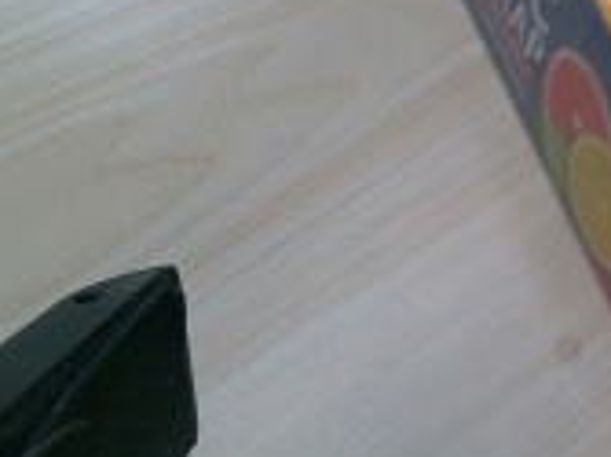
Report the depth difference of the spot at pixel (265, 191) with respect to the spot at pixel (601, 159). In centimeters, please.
3.3cm

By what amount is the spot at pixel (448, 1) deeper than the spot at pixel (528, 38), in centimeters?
3.7cm

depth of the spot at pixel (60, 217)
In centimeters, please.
18.9cm

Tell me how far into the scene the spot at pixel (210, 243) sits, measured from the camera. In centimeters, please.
18.4cm

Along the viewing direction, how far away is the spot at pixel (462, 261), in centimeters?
17.8cm

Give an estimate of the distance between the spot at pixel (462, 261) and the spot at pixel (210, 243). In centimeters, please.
5.6cm

